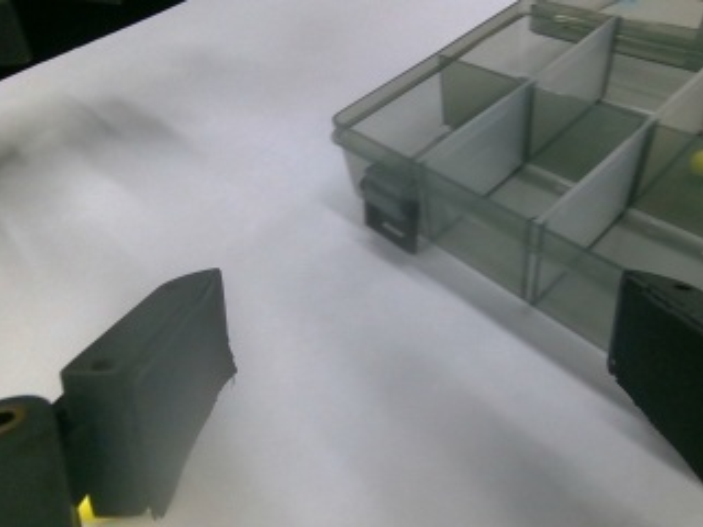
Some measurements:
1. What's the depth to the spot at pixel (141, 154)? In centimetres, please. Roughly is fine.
Around 29 cm
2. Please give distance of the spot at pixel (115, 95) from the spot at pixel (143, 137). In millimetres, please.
Around 76 mm
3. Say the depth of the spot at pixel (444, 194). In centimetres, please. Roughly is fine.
Around 16 cm
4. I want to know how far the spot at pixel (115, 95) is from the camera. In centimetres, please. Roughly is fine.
Around 35 cm
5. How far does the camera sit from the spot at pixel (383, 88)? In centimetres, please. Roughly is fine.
Around 20 cm
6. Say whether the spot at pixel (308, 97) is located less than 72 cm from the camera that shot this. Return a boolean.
True
